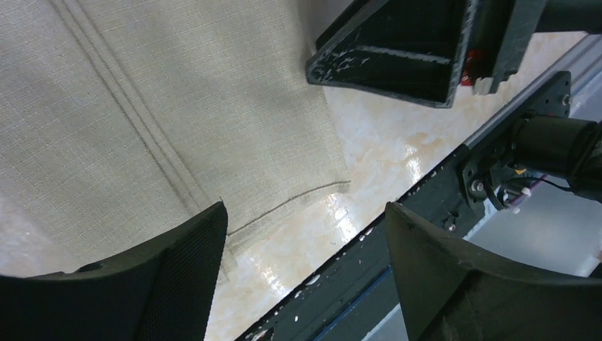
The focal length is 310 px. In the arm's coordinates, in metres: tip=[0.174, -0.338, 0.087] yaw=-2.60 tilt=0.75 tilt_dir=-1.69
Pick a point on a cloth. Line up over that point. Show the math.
Cloth: pixel (166, 116)
Going straight down, the gripper lands at: (252, 170)
Error right in the picture ≈ -0.049 m
Error up in the picture ≈ 0.040 m
Picture right, in the arm's axes = (cos(yaw), sin(yaw)) = (cos(-2.60), sin(-2.60)) = (-0.857, -0.516)
Picture up, in the arm's axes = (-sin(yaw), cos(yaw)) = (0.516, -0.857)
Move = error right * picture right + error up * picture up = -0.049 * (-0.857, -0.516) + 0.040 * (0.516, -0.857) = (0.063, -0.009) m
New position = tip + move = (0.174, -0.338) + (0.063, -0.009) = (0.237, -0.347) m
Distance to move = sqrt(0.063^2 + (-0.009)^2) = 0.064 m
Lined up to begin with (within 0.02 m)? 0.064 >= 0.02, so no
